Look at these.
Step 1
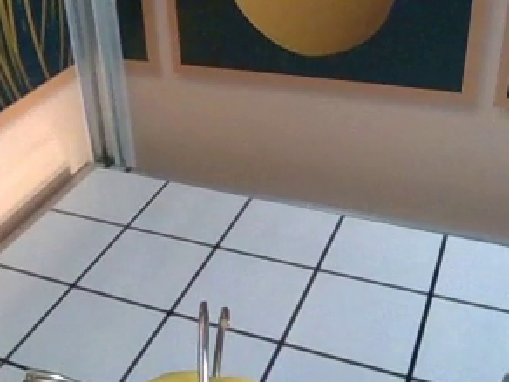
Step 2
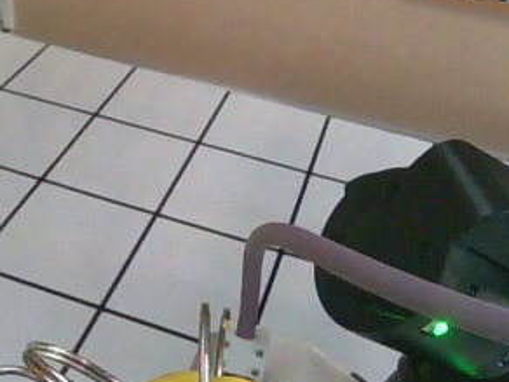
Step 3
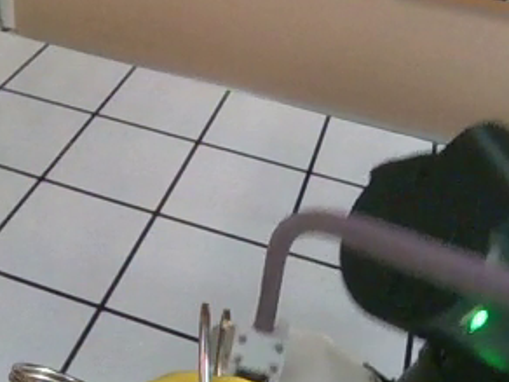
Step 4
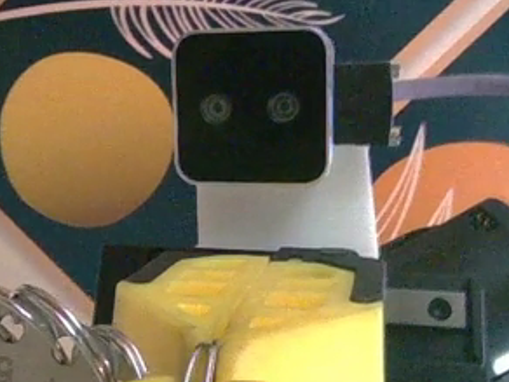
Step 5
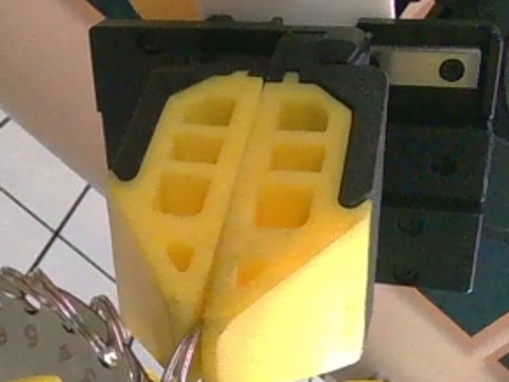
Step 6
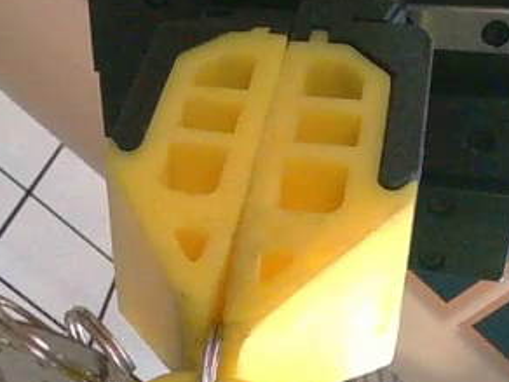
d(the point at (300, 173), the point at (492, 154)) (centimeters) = 7
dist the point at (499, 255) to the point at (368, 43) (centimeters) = 7
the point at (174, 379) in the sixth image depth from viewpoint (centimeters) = 9
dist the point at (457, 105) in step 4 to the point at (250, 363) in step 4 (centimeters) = 63
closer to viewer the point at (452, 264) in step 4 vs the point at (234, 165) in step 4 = point at (234, 165) in step 4
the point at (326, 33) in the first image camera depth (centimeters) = 71
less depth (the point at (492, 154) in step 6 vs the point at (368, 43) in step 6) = point at (368, 43) in step 6
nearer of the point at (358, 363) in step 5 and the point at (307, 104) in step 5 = point at (307, 104) in step 5
